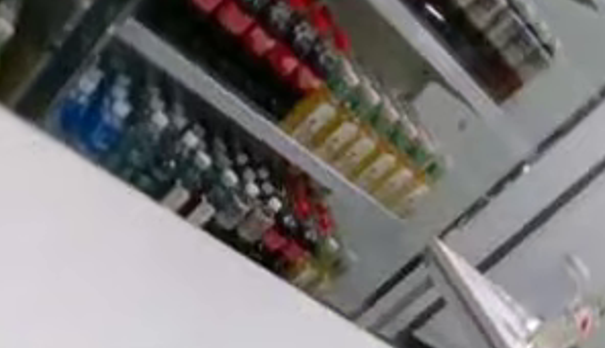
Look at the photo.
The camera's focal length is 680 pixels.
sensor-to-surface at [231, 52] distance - 53.2 in
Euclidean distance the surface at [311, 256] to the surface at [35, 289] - 51.5 in
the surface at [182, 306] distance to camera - 19.8 in
